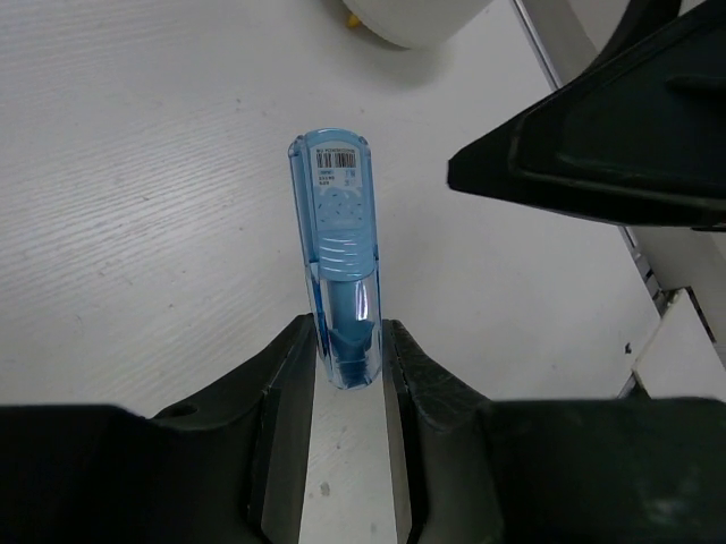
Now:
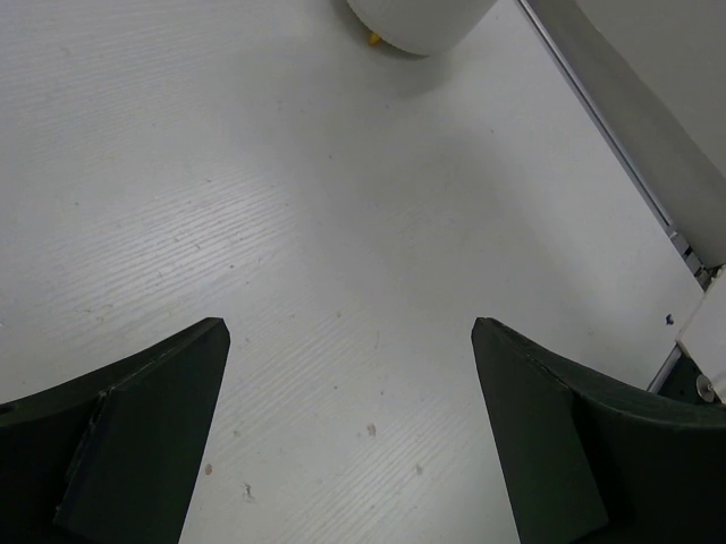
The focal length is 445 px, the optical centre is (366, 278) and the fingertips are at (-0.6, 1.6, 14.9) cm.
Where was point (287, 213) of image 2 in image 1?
[243, 239]
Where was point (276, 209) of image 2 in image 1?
[229, 233]
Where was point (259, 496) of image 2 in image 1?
out of view
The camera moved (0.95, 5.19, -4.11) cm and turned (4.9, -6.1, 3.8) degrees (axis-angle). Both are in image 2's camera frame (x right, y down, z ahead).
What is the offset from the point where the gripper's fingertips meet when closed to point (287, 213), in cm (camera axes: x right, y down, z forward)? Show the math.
In image 1: (243, 239)
Lens distortion: small
With the camera's turn undone = (243, 239) rotated by (-4.9, 6.1, -3.8) degrees = (292, 284)
Parallax in y = 284 - 213 = 71 px
Pixels from centre = 284 - 278 = 6 px
Depth = (focal length · move down - pixels from centre · move ahead) / parallax = (445 · 5.19 - 6 · (-4.11)) / 71 = (2309.55 - (-24.66)) / 71 = 2334.21 / 71 = 32.9 cm
Right of the camera = (x - centre x) · depth / focal length = (287 - 366) · 32.9 / 445 = -5.8 cm
Down from the camera = (y - centre y) · depth / focal length = (213 - 278) · 32.9 / 445 = -4.8 cm
From the fingertips = (right, down, depth) - fingertips = (-5.8, -4.8, 32.9) - (-0.6, 1.6, 14.9) = (-5.2, -6.4, 18.0) cm
Would the fingertips close on that exact spot? no
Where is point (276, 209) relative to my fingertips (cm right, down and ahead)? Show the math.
In image 1: (229, 233)
Lens distortion: small
With the camera's turn undone = (229, 233) rotated by (-4.9, 6.1, -3.8) degrees = (279, 279)
Parallax in y = 279 - 209 = 70 px
Pixels from centre = 279 - 278 = 1 px
Depth = (focal length · move down - pixels from centre · move ahead) / parallax = (445 · 5.19 - 1 · (-4.11)) / 70 = (2309.55 - (-4.11)) / 70 = 2313.66 / 70 = 33.1 cm
Right of the camera = (x - centre x) · depth / focal length = (276 - 366) · 33.1 / 445 = -6.7 cm
Down from the camera = (y - centre y) · depth / focal length = (209 - 278) · 33.1 / 445 = -5.1 cm
From the fingertips = (right, down, depth) - fingertips = (-6.7, -5.1, 33.1) - (-0.6, 1.6, 14.9) = (-6.1, -6.7, 18.2) cm
Would the fingertips close on that exact spot? no
